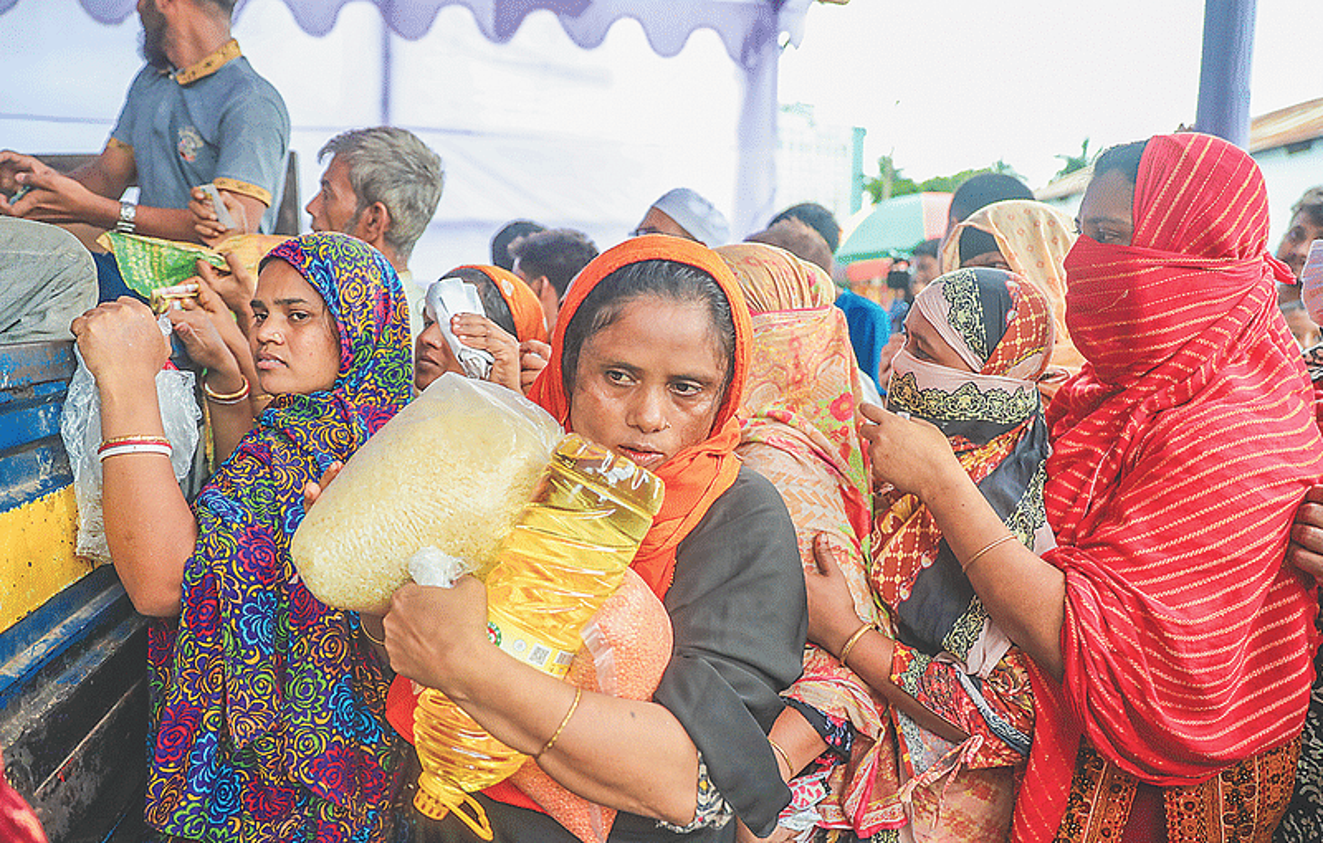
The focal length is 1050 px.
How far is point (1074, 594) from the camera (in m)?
1.269
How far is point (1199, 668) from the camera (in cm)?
124.0
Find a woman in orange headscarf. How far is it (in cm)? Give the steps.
Location: (483, 331)
Edge pixels: (414, 364), (538, 303)
Apparent size = √((538 - 414)² + (364 - 303)²) = 138 px
Real size ≈ 25.5 cm
Distance = focal length × real size / apparent size = 1050 × 25.5 / 138 = 194.0 cm
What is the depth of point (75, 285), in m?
1.349
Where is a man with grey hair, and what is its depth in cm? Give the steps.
Location: (381, 197)
Edge pixels: (359, 129), (420, 331)
Apparent size = √((420 - 359)² + (331 - 129)²) = 211 px
Real size ≈ 43.2 cm
Distance = focal length × real size / apparent size = 1050 × 43.2 / 211 = 215.0 cm
